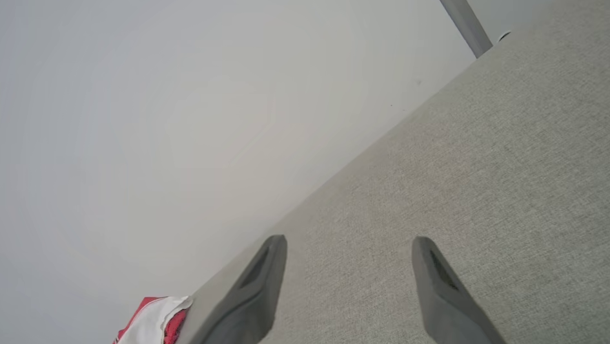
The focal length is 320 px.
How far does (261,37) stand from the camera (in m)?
0.568

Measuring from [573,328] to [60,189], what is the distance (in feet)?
2.953

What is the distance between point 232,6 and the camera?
1.795 ft

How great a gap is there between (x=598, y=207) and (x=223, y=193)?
67.0 centimetres

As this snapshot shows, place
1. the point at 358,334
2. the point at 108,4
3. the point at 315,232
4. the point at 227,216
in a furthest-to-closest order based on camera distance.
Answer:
1. the point at 227,216
2. the point at 108,4
3. the point at 315,232
4. the point at 358,334

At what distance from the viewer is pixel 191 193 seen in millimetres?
733

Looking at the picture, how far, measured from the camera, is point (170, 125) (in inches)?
25.90

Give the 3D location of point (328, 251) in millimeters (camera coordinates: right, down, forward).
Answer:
(23, 81, 318)

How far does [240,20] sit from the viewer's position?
1.826ft

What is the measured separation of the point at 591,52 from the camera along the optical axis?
223 millimetres

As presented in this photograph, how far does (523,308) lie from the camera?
147mm

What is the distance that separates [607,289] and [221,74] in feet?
1.982

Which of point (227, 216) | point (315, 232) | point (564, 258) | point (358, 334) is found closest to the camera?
point (564, 258)

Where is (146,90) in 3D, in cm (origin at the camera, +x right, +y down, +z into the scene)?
(-29.0, -14.9, 62.7)

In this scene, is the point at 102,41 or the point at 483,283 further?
the point at 102,41

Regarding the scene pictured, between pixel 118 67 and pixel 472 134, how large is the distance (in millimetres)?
605

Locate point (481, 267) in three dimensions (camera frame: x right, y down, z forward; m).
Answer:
(0.107, 0.058, 0.179)

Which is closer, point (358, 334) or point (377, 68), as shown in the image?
point (358, 334)

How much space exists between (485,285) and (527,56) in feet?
0.778

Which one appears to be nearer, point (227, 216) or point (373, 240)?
point (373, 240)

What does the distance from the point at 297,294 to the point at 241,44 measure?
1.452ft

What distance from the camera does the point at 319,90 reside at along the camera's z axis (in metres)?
0.608

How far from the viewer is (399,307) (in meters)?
0.207
